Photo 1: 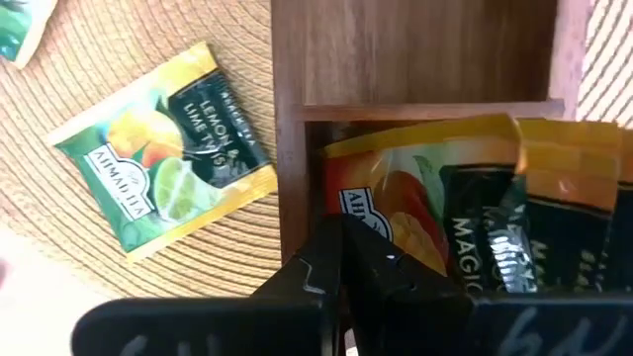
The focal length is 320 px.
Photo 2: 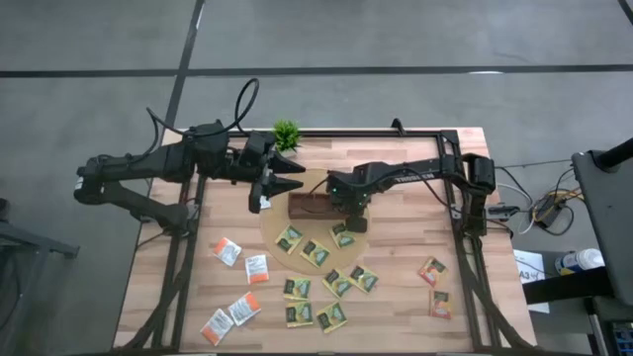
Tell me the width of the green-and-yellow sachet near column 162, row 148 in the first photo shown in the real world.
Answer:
My estimate is 7.5 centimetres.
